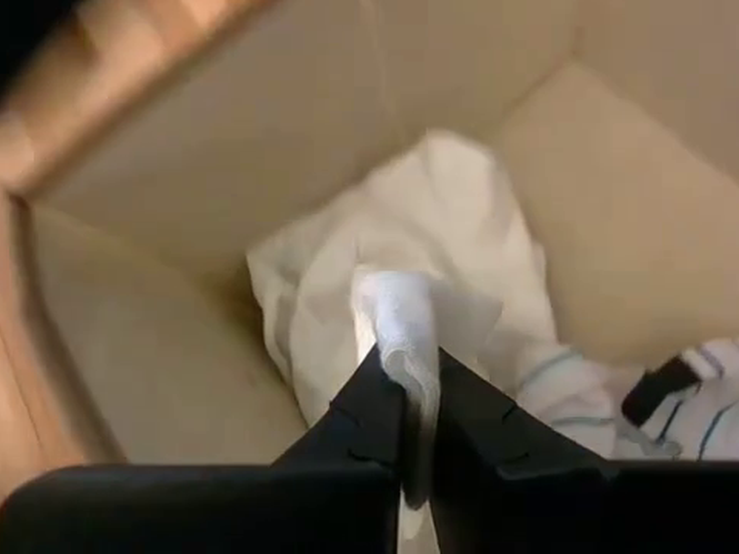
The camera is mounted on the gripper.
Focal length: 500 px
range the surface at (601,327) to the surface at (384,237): 14.0 cm.
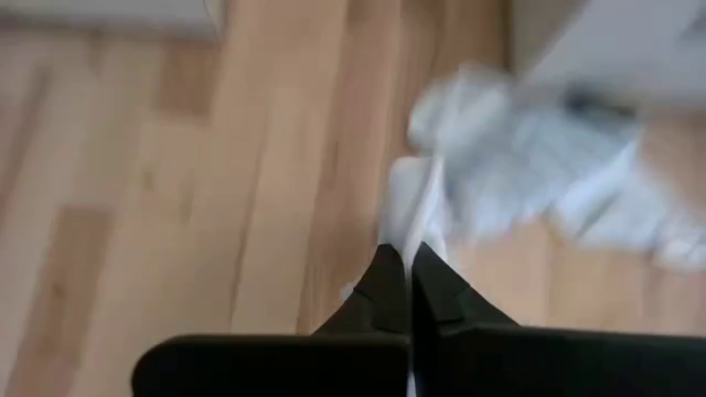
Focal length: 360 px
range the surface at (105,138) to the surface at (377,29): 21.8 cm.
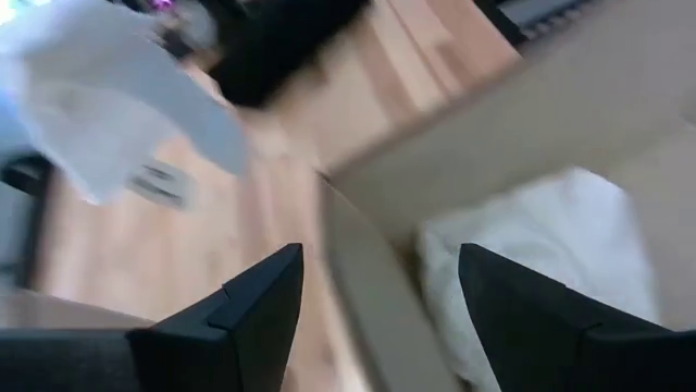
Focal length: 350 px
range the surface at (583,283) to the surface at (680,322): 10.2 cm.
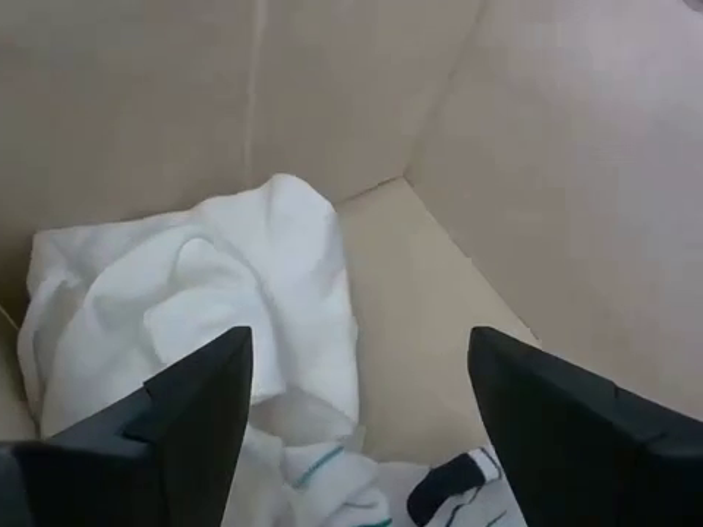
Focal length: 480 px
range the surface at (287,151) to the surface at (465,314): 16.3 cm.
